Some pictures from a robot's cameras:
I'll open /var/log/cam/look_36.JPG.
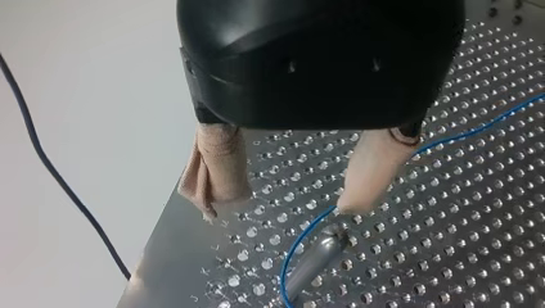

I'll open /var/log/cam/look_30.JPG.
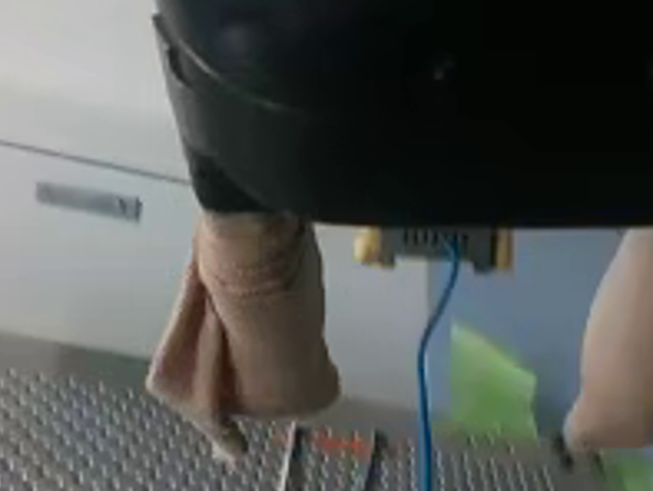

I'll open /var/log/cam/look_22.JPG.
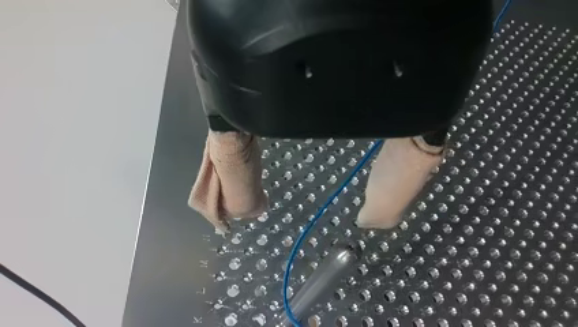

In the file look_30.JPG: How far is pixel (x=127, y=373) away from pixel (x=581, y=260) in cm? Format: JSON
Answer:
{"estimate_cm": 65.6}
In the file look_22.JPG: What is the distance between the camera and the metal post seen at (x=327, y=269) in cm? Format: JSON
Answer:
{"estimate_cm": 17.6}
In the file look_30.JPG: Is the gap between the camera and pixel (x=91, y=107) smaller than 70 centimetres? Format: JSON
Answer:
{"estimate": false}
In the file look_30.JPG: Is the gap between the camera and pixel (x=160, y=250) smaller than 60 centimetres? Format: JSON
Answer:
{"estimate": false}
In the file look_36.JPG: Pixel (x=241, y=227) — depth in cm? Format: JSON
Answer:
{"estimate_cm": 31.5}
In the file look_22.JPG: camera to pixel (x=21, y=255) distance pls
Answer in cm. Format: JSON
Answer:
{"estimate_cm": 29.4}
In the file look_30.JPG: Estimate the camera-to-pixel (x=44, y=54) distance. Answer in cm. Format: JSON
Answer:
{"estimate_cm": 138.3}
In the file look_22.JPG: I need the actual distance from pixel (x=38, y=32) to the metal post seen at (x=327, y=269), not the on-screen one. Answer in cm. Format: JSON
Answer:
{"estimate_cm": 38.6}
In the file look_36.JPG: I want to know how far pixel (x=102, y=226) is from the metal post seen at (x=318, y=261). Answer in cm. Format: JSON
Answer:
{"estimate_cm": 20.7}
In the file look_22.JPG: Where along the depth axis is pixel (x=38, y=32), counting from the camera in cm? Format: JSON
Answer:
{"estimate_cm": 39.8}
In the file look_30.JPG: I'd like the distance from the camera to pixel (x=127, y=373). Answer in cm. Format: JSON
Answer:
{"estimate_cm": 73.4}
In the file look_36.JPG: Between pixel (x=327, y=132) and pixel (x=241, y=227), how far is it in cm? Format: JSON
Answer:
{"estimate_cm": 12.4}
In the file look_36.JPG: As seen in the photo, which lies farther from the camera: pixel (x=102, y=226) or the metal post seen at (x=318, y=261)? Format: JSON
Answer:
{"estimate": "pixel (x=102, y=226)"}
